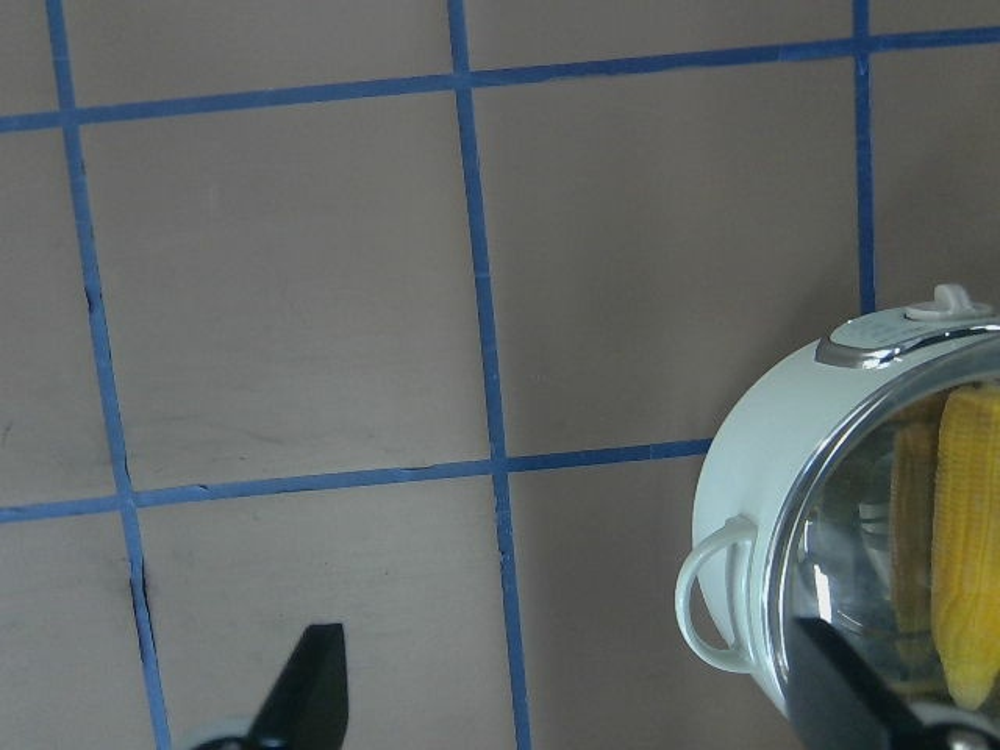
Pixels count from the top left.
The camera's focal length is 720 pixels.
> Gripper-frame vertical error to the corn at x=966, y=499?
down 3.1 centimeters
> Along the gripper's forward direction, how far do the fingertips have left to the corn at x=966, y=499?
22.0 centimeters
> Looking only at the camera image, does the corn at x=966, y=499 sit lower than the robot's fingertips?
no
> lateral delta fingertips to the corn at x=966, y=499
right 23.3 centimeters
